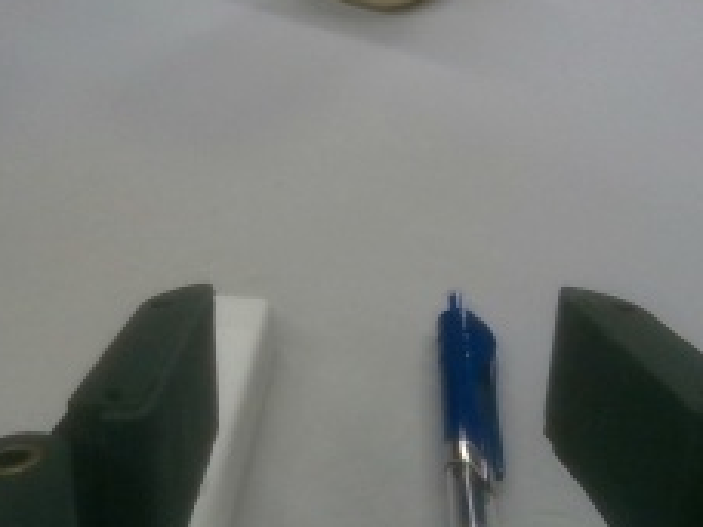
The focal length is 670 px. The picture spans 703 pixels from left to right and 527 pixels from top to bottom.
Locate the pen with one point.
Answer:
[473,457]

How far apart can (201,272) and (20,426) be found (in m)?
0.07

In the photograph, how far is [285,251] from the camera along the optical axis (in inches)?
9.11

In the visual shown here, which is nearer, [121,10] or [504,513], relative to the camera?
[504,513]

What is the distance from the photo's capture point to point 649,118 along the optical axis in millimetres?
287

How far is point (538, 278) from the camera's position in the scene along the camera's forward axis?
0.723ft

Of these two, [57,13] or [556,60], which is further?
[57,13]

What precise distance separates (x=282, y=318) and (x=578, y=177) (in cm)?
12.8

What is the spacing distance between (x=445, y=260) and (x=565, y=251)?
0.134ft

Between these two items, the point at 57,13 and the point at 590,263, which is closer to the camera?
the point at 590,263

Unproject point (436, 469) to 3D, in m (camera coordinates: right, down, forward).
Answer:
(0.022, 0.053, 0.171)

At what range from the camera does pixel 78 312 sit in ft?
0.69

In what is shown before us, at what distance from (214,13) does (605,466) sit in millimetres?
346

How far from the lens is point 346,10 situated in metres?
0.37

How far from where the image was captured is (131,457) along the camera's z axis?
6.7cm

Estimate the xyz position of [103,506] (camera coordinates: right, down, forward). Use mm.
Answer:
(-26, 25, 68)

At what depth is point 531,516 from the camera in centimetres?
16.2

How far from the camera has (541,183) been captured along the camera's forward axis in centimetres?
25.7
